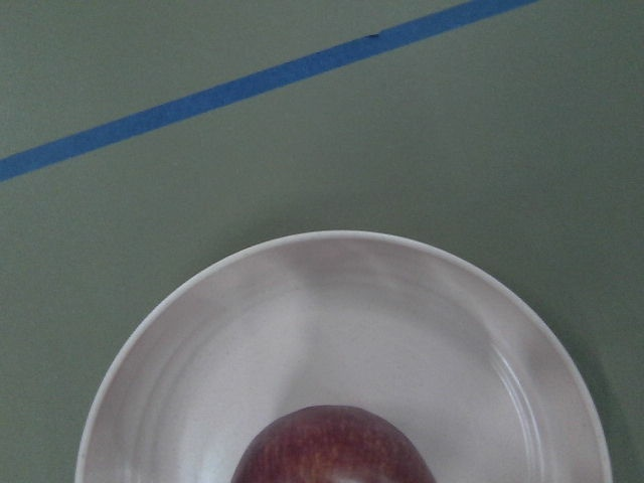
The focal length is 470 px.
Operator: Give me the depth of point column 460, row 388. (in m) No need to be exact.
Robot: It's about 0.19m away.
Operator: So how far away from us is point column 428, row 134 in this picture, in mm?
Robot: Around 208mm.
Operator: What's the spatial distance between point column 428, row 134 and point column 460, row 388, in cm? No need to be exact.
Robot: Around 11cm, point to point.
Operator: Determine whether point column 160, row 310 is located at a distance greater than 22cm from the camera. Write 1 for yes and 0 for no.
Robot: 0
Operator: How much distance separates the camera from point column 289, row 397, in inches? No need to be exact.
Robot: 8in, roughly.
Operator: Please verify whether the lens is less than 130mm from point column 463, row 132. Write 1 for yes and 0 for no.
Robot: 0
